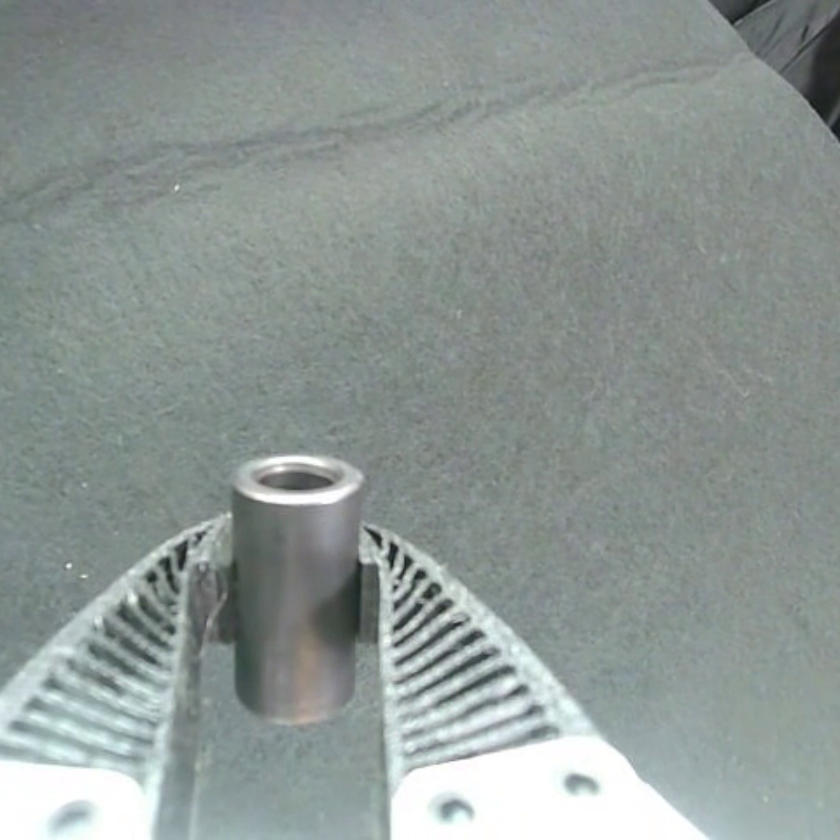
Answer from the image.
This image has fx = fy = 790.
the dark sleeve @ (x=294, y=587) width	2cm.
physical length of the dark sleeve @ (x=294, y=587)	4cm.
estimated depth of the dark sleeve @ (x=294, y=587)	12cm.
